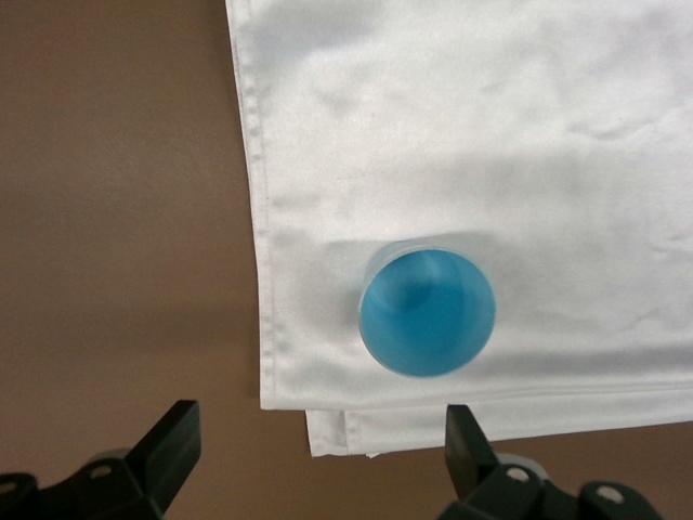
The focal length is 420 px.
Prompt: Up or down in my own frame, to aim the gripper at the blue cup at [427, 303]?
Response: up

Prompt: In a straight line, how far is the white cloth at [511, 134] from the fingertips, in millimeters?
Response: 236 millimeters

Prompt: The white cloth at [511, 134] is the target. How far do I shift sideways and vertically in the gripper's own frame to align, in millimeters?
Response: right by 124 millimeters and up by 142 millimeters

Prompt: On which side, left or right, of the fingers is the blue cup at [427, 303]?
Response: right

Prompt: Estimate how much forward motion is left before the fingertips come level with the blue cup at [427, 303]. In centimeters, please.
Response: 14.9 centimeters

